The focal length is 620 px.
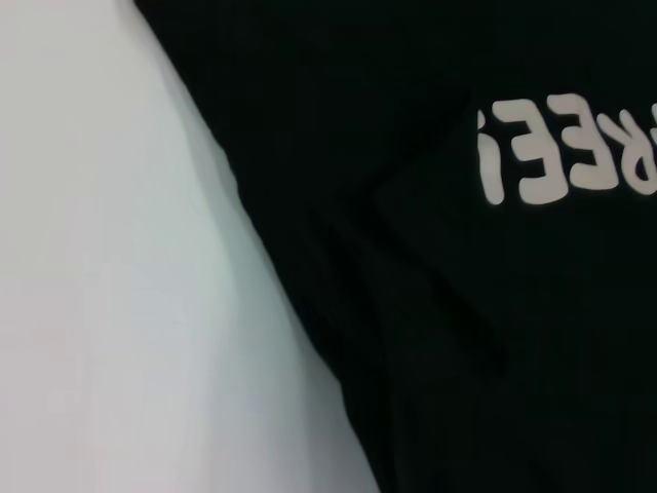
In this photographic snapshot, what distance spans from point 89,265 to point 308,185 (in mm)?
83

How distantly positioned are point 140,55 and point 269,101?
4.8cm

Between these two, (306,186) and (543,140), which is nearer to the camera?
(306,186)

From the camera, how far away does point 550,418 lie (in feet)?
0.817

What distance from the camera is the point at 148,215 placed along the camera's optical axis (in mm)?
206

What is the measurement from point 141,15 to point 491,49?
0.564 feet

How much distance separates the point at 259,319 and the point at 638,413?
0.175 meters

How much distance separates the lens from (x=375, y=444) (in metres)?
0.217

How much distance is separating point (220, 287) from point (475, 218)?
121 millimetres

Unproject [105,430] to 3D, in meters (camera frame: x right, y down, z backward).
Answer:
(-0.062, 0.052, -0.181)

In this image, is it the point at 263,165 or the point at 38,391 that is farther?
the point at 263,165

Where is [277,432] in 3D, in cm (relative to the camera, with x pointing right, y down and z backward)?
(-1.4, 6.0, -20.5)

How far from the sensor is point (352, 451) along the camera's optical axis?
8.54 inches

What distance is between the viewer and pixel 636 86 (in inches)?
14.26

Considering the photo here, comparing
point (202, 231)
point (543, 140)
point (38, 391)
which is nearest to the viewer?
point (38, 391)

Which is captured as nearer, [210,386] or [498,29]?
[210,386]

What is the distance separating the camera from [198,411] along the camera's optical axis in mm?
195

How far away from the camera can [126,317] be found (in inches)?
7.59

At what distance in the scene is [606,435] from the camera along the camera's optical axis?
261 mm

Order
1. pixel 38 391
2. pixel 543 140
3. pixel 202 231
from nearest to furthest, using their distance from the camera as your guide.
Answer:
pixel 38 391
pixel 202 231
pixel 543 140

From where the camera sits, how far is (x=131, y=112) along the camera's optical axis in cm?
21.3

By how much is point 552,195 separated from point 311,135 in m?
0.129

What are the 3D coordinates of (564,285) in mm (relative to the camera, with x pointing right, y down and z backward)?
(109, 16, -284)
